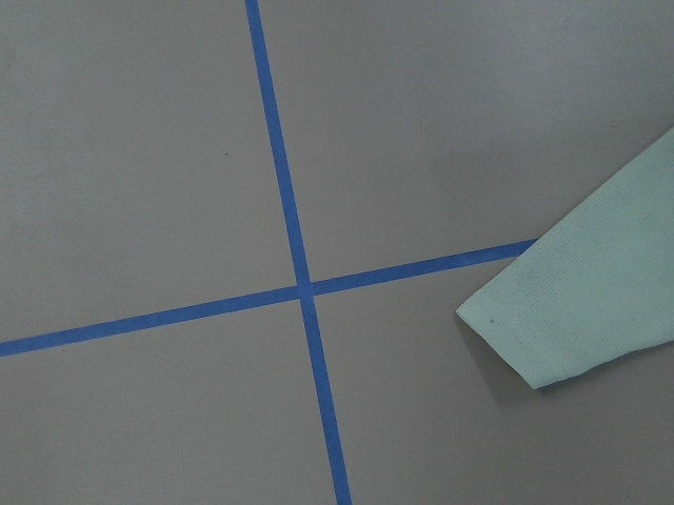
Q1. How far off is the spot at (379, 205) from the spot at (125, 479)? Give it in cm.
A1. 25.9 cm

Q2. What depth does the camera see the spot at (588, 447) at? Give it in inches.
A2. 13.3 in

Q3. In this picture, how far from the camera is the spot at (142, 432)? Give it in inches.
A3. 13.2 in

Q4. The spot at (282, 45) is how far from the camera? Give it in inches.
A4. 15.0 in

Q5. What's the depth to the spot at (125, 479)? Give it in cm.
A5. 33.0 cm

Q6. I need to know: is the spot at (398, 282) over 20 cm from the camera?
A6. yes

